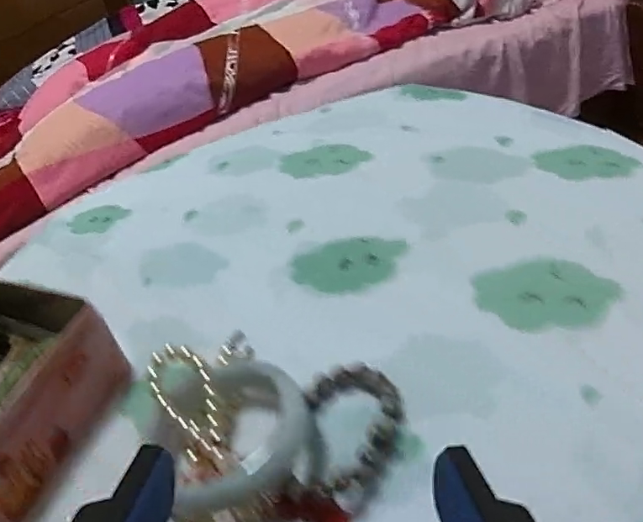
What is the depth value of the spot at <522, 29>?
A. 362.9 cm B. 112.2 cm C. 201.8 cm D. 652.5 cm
B
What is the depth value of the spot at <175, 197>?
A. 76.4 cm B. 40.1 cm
B
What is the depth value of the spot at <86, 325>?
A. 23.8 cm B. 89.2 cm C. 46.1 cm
A
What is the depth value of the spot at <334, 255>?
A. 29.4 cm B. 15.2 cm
A
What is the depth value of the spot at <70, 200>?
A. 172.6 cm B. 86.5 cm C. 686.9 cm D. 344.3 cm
B
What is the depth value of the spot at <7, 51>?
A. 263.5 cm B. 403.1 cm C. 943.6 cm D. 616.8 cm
A
